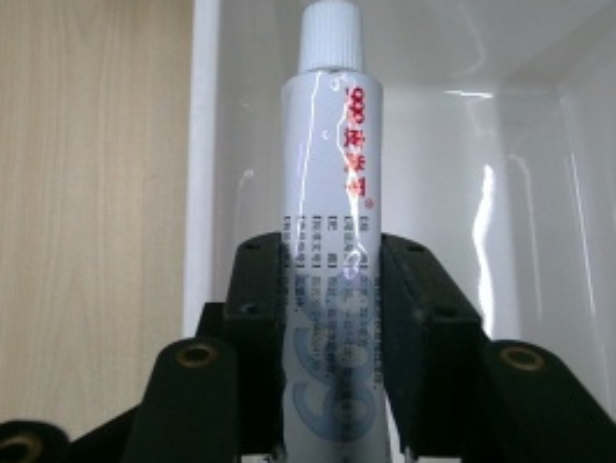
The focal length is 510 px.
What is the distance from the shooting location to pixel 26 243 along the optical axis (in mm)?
260

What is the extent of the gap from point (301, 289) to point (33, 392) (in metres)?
0.221

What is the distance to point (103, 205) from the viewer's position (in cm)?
26.5

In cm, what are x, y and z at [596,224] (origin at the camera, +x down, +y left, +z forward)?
(-0.3, -14.1, 25.5)

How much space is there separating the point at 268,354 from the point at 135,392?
0.202 meters

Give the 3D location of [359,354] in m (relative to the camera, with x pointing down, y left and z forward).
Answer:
(0.020, -0.008, 0.084)

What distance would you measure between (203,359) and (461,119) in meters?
0.233

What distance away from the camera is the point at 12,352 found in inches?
9.80

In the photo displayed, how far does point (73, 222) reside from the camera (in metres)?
0.263

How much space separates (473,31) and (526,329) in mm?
140

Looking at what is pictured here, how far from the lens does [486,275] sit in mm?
254

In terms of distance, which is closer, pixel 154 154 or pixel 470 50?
pixel 470 50

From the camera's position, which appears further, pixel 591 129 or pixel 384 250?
pixel 591 129

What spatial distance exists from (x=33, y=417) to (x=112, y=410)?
0.040m

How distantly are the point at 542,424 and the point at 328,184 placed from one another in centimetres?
4.9

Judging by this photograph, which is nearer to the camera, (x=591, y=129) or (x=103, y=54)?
(x=591, y=129)

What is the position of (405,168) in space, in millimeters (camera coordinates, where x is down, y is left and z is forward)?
(-32, -50, 264)

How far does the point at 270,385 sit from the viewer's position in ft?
0.240

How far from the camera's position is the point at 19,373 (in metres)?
0.247

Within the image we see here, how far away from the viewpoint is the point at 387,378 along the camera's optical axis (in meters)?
0.085

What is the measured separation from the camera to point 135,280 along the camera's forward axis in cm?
25.8

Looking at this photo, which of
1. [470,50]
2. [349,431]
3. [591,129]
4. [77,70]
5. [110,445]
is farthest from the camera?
[77,70]

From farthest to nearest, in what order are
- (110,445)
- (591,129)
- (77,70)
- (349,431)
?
(77,70) > (591,129) > (349,431) > (110,445)
